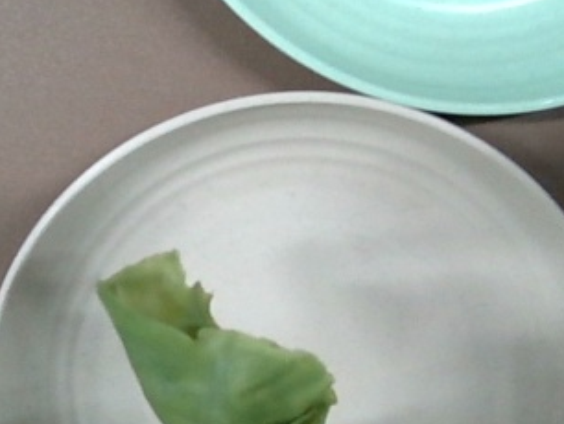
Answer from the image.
Next, the distance between the lettuce @ (218, 378) and the beige-pink plate @ (439, 260). I need it in mm.
Answer: Roughly 108 mm.
Which sits closer to the camera, the lettuce @ (218, 378) or the beige-pink plate @ (439, 260), in this frame?
Answer: The lettuce.
The surface at (395, 364) is how far from the camera (mm)?
Answer: Roughly 228 mm.
Find the depth of the surface at (273, 406). I need it in mm.
Answer: Roughly 132 mm.
distance camera the surface at (465, 345)
I need it in mm.
Answer: Roughly 226 mm.
